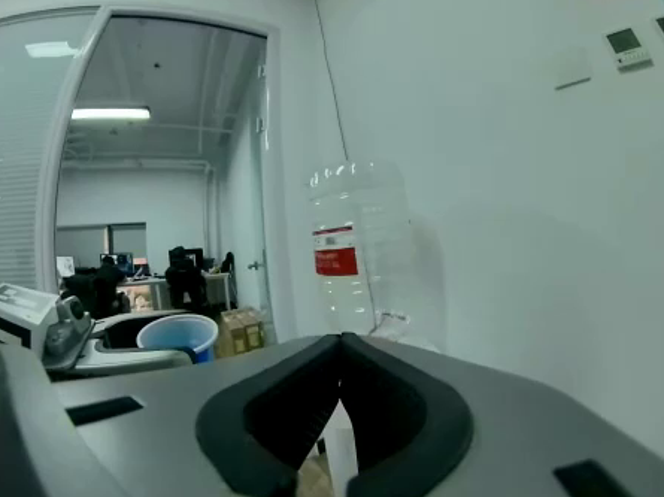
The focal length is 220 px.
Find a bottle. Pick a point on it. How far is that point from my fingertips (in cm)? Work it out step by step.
Where the fingertips would meet: at (324, 330), depth ≈ 10.7 cm
Bottle: at (354, 248), depth ≈ 44.5 cm
Forward = object depth − fingertip depth = 44.5 − 10.7 = 33.8 cm
Right of the fingertips ≈ 3.9 cm
Down from the fingertips ≈ -0.6 cm
Straight-line distance = √(forward² + right² + down²) = √(33.8² + 3.9² + (-0.6)²) = 34.0 cm
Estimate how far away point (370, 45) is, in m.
0.78
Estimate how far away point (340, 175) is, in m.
0.47
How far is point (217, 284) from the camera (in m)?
3.67
